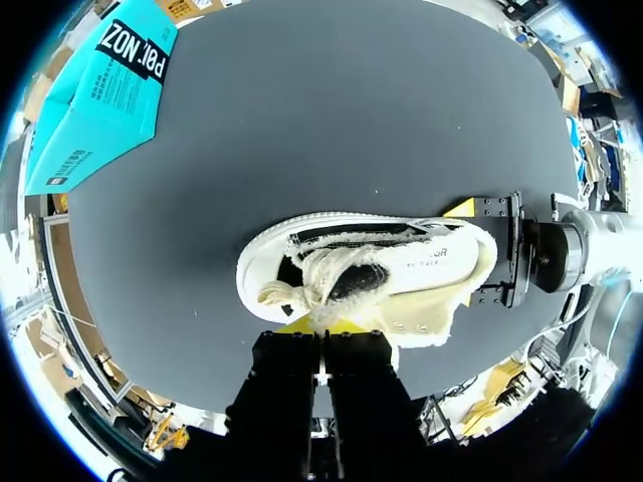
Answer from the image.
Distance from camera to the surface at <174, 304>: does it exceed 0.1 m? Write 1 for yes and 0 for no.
1

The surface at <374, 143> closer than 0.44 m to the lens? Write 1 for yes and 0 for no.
1

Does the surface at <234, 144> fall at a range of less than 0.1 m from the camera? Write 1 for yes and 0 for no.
0

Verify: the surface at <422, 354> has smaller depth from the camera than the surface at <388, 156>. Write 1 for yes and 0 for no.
0

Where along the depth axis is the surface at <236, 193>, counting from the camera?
About 0.203 m.

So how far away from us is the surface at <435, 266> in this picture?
About 0.191 m.

